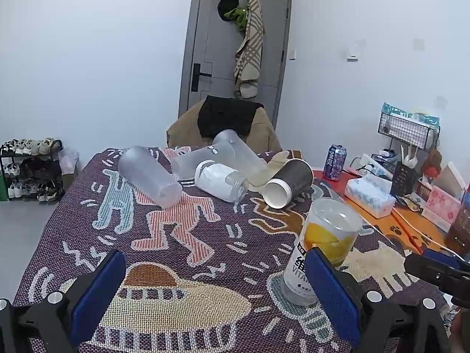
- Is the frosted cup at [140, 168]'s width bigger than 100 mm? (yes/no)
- no
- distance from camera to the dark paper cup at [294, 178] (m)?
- 0.478 m.
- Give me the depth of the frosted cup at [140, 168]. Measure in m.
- Roughly 0.448 m from the viewpoint.
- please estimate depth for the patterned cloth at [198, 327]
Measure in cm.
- It's 21.6 cm away.
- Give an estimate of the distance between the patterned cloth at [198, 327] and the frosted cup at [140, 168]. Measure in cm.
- ~33.2 cm
